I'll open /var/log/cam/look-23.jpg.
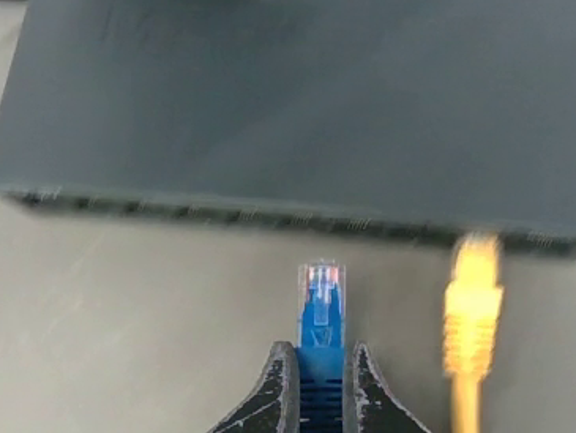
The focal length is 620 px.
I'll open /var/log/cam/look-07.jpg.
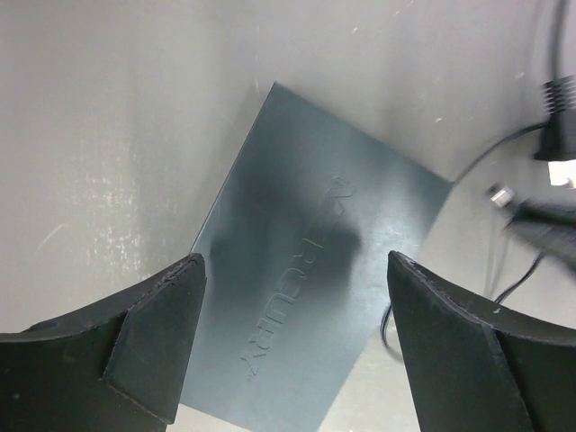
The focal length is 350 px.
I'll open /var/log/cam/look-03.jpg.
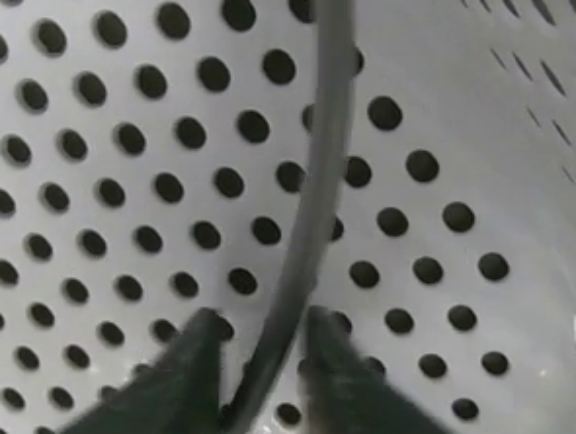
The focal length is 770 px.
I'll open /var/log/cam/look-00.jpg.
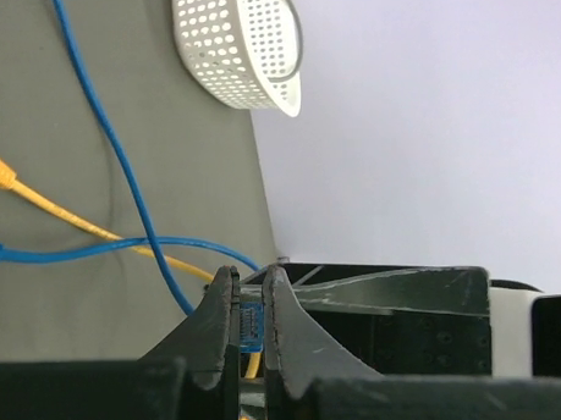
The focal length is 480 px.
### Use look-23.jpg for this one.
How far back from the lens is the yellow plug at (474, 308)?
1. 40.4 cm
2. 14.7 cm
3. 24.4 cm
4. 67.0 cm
2. 14.7 cm

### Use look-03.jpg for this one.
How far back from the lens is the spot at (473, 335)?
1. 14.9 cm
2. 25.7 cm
1. 14.9 cm

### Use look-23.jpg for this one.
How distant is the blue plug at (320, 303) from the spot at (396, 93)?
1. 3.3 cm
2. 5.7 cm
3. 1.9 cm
2. 5.7 cm

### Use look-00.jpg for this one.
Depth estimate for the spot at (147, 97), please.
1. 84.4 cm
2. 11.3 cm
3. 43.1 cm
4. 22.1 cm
3. 43.1 cm

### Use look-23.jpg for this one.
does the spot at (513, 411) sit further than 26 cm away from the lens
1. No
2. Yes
1. No

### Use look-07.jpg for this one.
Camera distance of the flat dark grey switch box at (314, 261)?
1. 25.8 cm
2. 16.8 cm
2. 16.8 cm

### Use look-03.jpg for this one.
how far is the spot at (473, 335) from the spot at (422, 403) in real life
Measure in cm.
1.9 cm

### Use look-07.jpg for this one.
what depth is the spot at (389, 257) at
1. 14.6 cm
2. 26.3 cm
1. 14.6 cm

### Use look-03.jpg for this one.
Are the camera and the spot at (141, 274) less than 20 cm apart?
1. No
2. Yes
2. Yes

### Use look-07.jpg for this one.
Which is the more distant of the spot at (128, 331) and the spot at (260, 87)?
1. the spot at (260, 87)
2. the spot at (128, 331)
1. the spot at (260, 87)

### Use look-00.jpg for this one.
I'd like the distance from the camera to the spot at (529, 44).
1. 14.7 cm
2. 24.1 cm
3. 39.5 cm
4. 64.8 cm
4. 64.8 cm

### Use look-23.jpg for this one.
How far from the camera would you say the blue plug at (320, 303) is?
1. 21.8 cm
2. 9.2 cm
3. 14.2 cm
3. 14.2 cm

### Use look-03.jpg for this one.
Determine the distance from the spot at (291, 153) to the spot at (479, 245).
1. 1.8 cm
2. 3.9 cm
2. 3.9 cm

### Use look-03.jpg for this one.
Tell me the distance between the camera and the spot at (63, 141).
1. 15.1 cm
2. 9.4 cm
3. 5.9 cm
1. 15.1 cm

